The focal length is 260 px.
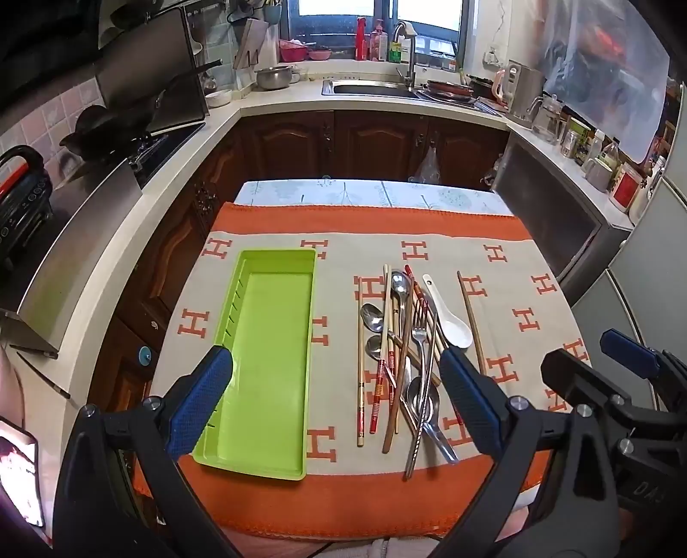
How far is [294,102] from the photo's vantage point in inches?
31.20

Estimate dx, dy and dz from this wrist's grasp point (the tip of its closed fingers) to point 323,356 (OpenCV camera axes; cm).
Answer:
(-1.7, 7.5, 19.2)

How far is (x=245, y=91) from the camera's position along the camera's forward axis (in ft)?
3.02

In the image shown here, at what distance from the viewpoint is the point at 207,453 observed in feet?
0.70

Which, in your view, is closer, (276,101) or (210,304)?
(210,304)

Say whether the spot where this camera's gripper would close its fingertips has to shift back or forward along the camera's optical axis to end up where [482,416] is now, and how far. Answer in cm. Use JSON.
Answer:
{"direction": "back", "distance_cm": 6.3}

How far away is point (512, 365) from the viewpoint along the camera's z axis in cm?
30.2

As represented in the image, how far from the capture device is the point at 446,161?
0.99 m

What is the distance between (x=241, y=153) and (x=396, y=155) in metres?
0.61

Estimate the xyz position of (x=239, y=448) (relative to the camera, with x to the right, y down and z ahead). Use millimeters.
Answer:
(-111, 204, 236)

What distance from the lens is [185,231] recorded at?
0.55 meters

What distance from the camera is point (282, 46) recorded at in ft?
3.24

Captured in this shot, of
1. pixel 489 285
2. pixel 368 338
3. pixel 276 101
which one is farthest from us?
pixel 276 101

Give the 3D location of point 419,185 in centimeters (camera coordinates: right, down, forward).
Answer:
(20.3, -20.7, 60.3)

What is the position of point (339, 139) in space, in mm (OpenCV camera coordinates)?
(11, -494, 919)

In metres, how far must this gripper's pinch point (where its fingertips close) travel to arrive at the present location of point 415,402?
0.21

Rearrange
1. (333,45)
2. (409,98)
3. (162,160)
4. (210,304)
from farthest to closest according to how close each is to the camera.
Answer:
(333,45) → (409,98) → (162,160) → (210,304)

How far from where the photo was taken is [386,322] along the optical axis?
0.34 metres

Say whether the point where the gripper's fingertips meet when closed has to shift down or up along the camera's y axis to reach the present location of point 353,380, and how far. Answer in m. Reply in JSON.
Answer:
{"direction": "down", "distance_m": 0.100}

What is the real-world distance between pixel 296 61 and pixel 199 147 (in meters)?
0.95

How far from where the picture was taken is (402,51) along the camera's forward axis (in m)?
1.03

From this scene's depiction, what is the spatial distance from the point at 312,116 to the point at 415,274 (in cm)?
73.8

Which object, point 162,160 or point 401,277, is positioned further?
point 162,160

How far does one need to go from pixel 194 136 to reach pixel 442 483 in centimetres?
92.2

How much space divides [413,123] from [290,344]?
3.012 feet

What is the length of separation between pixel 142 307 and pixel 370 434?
1.399 ft

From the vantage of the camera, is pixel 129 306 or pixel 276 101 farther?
pixel 276 101
